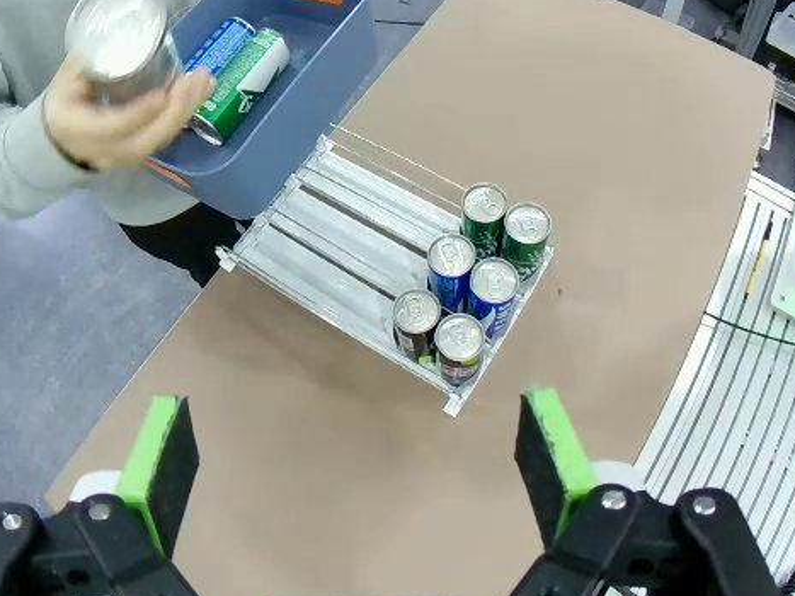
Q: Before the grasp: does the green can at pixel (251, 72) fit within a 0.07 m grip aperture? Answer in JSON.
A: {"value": true}
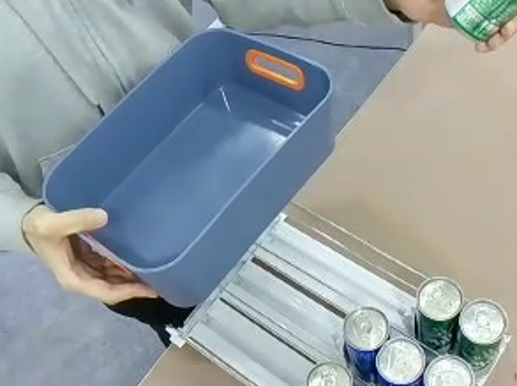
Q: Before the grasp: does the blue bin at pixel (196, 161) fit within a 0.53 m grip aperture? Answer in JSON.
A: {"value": true}
